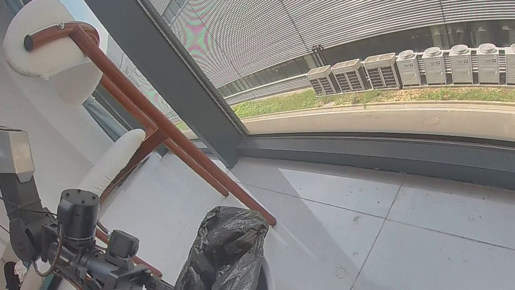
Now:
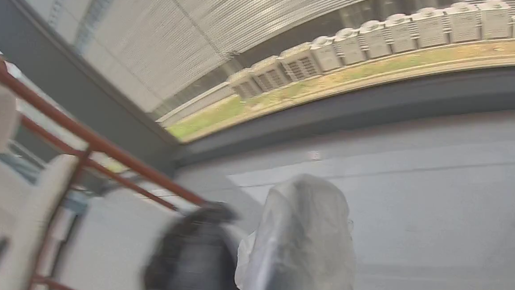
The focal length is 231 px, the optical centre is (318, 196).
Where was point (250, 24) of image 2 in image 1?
[338, 23]
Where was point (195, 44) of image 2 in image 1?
[282, 32]
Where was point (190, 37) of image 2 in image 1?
[278, 24]
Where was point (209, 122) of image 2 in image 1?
[283, 106]
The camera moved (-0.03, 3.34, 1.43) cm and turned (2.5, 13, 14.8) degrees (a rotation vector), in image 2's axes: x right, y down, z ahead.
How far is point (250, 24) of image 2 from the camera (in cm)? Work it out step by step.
In image 1: (338, 23)
Lens distortion: too large to triangulate
Estimated depth ≈ 44.2 cm
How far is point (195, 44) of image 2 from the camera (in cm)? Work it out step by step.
In image 1: (282, 32)
Lens distortion: too large to triangulate
Estimated depth ≈ 50.1 cm
